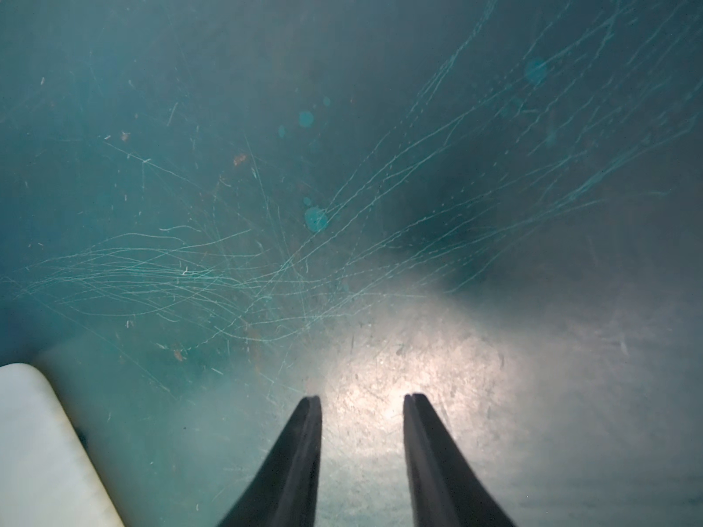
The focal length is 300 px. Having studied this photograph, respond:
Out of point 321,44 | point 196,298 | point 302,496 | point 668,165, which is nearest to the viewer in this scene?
point 302,496

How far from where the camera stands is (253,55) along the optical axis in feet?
0.50

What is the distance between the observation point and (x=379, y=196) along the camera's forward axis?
0.455 feet

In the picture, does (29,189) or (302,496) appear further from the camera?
(29,189)

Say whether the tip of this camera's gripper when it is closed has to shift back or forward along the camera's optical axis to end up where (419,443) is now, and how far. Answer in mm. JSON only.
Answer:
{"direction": "back", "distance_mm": 17}

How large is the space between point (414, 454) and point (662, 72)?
14.2cm

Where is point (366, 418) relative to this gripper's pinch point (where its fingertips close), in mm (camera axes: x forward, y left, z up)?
(63, -6, -29)

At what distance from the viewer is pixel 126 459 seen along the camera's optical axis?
9.83 inches

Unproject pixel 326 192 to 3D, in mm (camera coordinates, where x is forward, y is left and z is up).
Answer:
(148, 12, 34)

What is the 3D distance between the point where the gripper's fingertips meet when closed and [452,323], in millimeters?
63

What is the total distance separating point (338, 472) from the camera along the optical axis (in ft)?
0.57

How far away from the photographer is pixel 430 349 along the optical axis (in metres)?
0.14

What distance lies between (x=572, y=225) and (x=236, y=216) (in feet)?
0.53

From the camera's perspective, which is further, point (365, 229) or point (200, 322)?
point (200, 322)

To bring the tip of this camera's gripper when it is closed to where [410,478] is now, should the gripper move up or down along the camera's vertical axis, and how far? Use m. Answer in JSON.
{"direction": "down", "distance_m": 0.021}

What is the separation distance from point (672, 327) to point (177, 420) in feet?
0.92

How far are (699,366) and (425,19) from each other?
0.529ft

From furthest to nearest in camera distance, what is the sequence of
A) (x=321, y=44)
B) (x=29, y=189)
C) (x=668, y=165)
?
1. (x=29, y=189)
2. (x=321, y=44)
3. (x=668, y=165)

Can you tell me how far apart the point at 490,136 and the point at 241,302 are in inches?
6.04

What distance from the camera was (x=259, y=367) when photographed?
182mm

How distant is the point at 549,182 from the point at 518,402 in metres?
0.09

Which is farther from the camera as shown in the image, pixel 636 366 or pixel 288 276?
pixel 288 276

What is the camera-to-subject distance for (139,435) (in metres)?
0.24

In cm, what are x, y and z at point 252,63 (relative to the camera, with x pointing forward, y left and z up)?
(15.2, 5.2, 9.8)

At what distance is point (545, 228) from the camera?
0.381 feet

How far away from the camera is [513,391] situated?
0.428 ft

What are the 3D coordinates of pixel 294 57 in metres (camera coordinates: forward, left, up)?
(0.143, 0.028, 0.095)
